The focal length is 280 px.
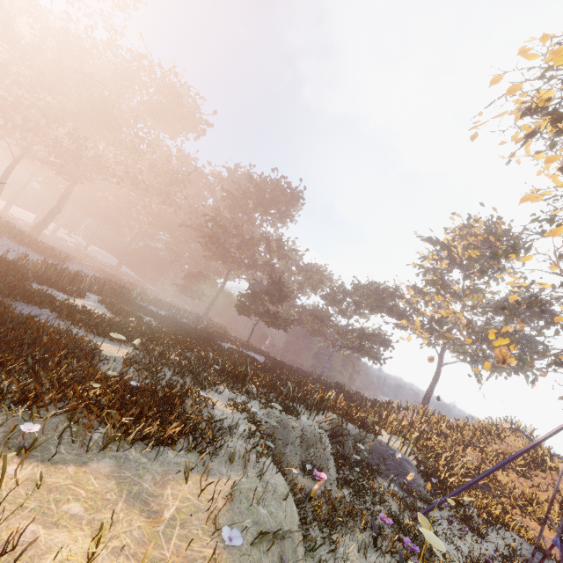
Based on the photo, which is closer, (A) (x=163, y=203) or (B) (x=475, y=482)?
(B) (x=475, y=482)

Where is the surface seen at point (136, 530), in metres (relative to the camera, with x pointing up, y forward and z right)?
(-2.69, 3.05, -1.57)

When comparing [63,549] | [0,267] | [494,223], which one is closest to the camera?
[63,549]

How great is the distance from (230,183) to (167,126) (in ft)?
54.6

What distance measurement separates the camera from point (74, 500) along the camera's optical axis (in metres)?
3.07

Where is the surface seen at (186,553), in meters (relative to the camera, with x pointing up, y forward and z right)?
(-2.94, 3.04, -1.02)

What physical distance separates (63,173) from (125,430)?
50.2 m

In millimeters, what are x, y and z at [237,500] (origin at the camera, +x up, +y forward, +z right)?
(-3320, 4258, -672)

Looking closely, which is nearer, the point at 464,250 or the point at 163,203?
the point at 464,250

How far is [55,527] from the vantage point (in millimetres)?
2721

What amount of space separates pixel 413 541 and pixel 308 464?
3264 millimetres

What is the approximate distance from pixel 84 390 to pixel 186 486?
2616mm

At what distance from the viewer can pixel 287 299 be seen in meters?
31.8

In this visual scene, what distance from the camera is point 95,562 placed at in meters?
2.57

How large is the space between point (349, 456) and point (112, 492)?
11.2 m

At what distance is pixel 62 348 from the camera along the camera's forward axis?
6777 millimetres

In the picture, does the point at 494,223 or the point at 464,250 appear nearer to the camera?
the point at 494,223

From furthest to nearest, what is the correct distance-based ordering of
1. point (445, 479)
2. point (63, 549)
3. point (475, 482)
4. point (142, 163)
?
point (142, 163), point (445, 479), point (475, 482), point (63, 549)

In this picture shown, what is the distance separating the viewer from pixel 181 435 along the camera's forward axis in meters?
5.09

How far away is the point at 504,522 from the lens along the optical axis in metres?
12.2

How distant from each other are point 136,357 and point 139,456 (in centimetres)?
567

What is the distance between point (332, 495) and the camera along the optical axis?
8.49 m

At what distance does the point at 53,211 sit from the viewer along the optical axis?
43.1m
